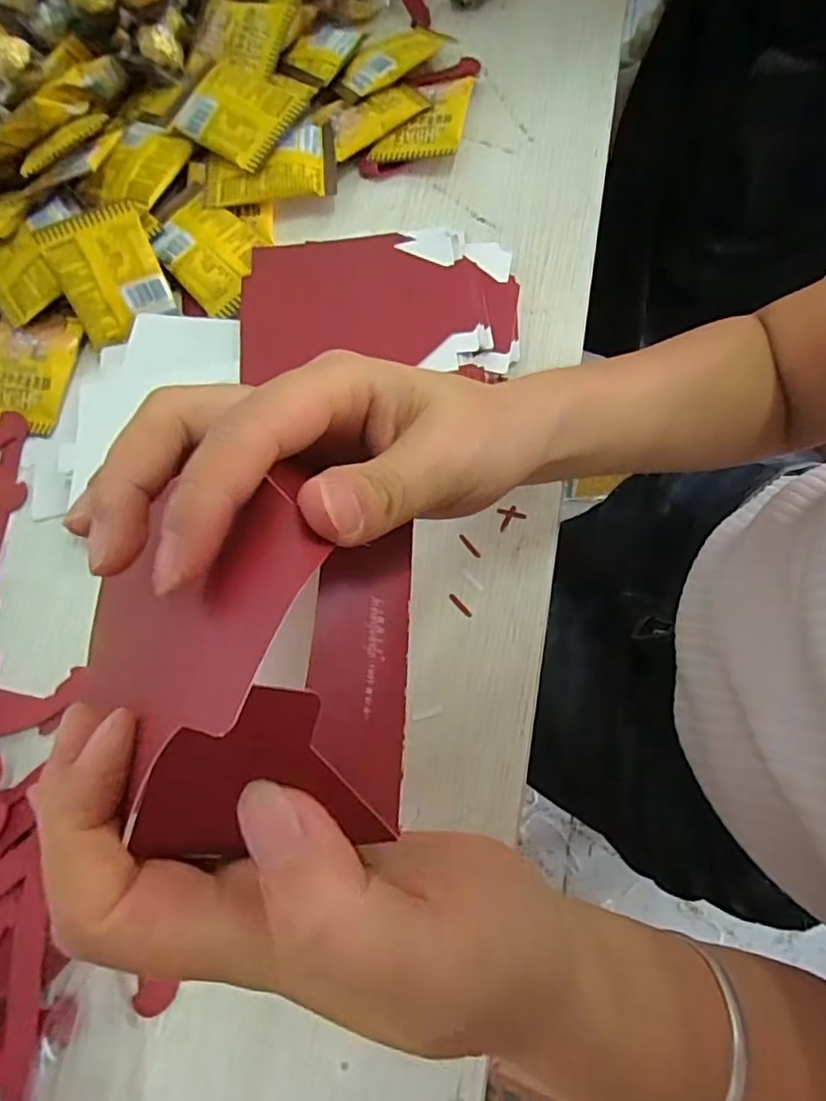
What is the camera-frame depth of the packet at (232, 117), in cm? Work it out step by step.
Edge pixels: (282, 75), (223, 160)
True size across the line of sight ≈ 7.5 cm
Size in the image = √((282 − 223)² + (160 − 75)²) = 103 px
Focal length ≈ 600 px
Depth = focal length × true size ÷ size in the image = 600 × 7.5 ÷ 103 = 43.7 cm
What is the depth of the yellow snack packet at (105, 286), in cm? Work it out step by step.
Edge pixels: (65, 221), (124, 340)
True size across the line of sight ≈ 9.1 cm
Size in the image = √((124 − 65)² + (340 − 221)²) = 133 px
Depth = focal length × true size ÷ size in the image = 600 × 9.1 ÷ 133 = 41.1 cm
